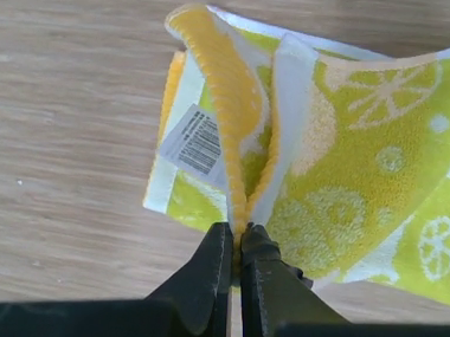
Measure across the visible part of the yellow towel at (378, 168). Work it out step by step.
Physical size: about 13.0 cm
Edges: (355, 279), (402, 60)
Apparent size = sqrt((402 - 355)^2 + (279 - 60)^2) = 224 px
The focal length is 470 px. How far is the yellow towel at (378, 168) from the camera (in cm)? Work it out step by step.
Distance = focal length * physical size / apparent size = 470 * 13.0 / 224 = 27.3 cm
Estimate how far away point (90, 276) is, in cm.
33.3
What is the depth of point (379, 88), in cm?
25.4
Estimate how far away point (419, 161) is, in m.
0.252
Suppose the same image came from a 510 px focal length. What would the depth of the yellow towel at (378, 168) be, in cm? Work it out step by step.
Distance = focal length * physical size / apparent size = 510 * 13.0 / 224 = 29.6 cm
